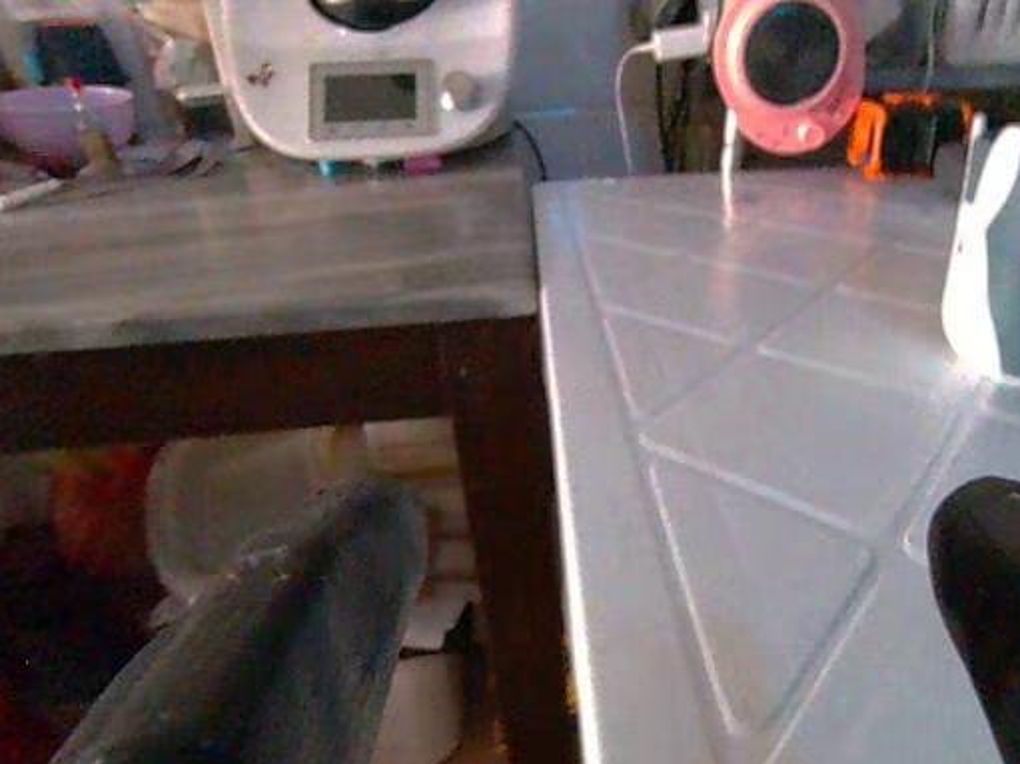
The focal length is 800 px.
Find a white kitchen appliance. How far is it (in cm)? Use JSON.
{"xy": [332, 78], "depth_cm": 74.9}
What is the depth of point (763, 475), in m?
0.282
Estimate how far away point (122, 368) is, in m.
0.454
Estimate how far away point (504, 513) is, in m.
0.545
